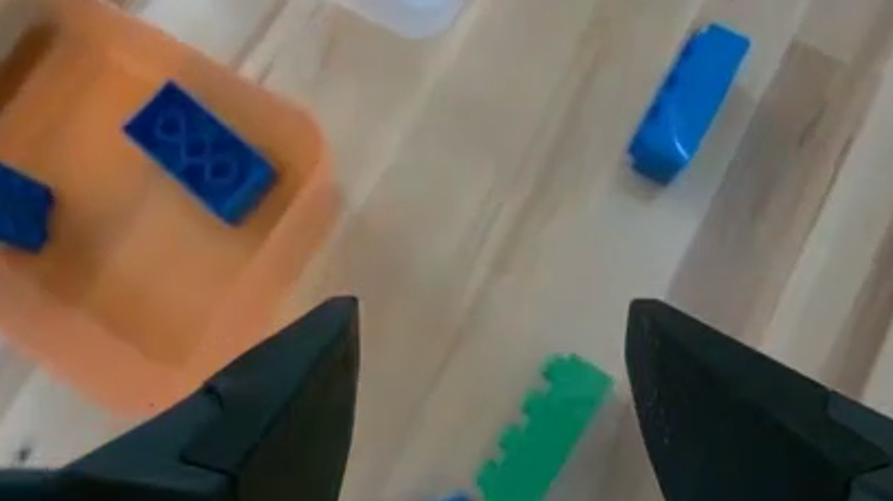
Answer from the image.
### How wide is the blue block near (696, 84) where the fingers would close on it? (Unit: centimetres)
2.5 centimetres

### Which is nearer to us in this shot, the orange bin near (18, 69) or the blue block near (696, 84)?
The blue block

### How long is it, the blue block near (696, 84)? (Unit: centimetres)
7.1 centimetres

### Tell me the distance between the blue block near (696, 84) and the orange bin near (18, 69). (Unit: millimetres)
316 millimetres

